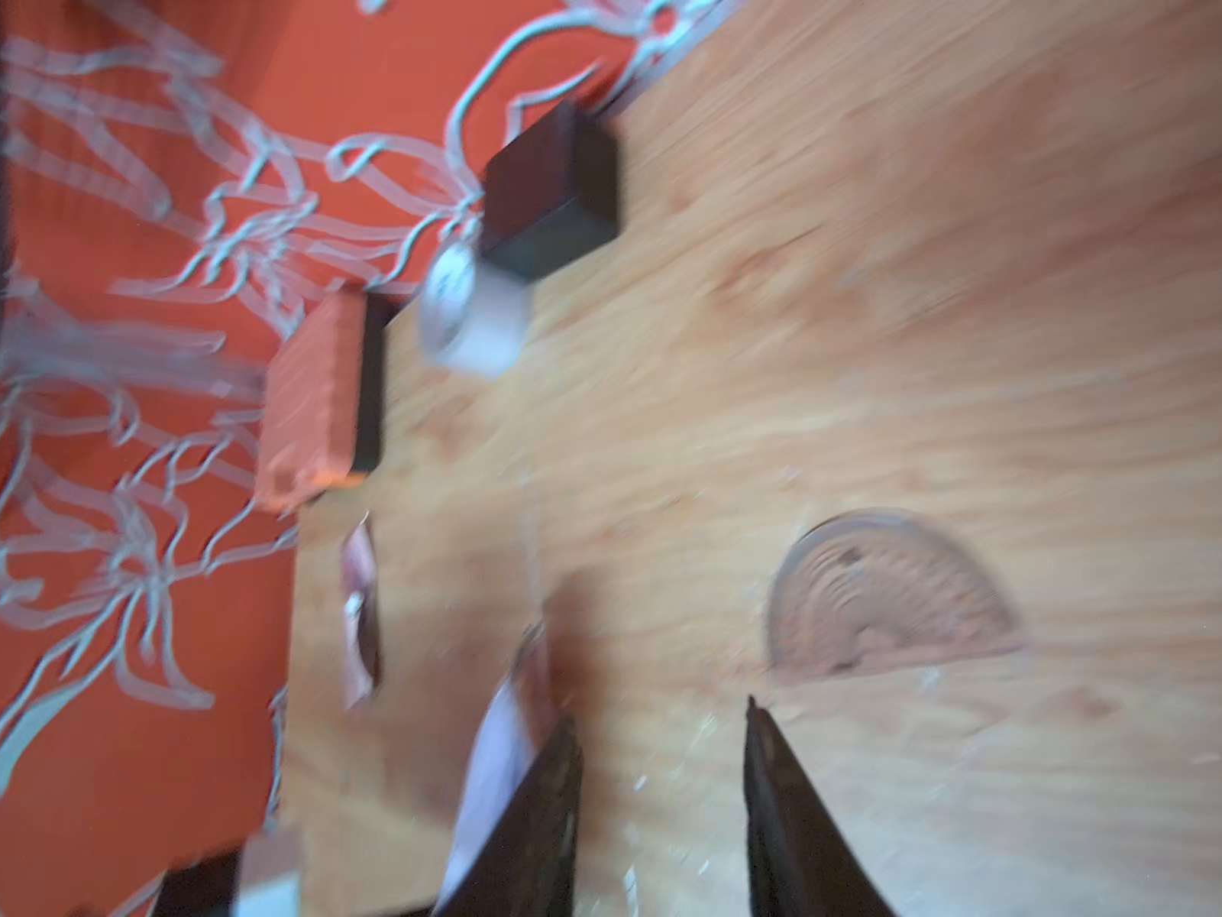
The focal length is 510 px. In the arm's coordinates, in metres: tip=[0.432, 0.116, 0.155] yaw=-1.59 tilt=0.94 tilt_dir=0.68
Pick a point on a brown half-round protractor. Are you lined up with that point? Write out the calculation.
Brown half-round protractor: pixel (891, 603)
Where the gripper would land if lowered straight down: (906, 647)
Offset right in the image: about -0.004 m
Offset up in the image: about 0.015 m
Image right, in the arm's axes = (cos(yaw), sin(yaw)) = (cos(-1.59), sin(-1.59)) = (-0.019, -1.000)
Image up, in the arm's axes = (-sin(yaw), cos(yaw)) = (1.000, -0.019)
Move = offset right * image right + offset up * image up = -0.004 * (-0.019, -1.000) + 0.015 * (1.000, -0.019) = (0.015, 0.004) m
Target = tip + move = (0.432, 0.116) + (0.015, 0.004) = (0.447, 0.120) m
Distance to move = sqrt(0.015^2 + 0.004^2) = 0.016 m
Lined up (within 0.02 m)? 0.016 < 0.02, so yes
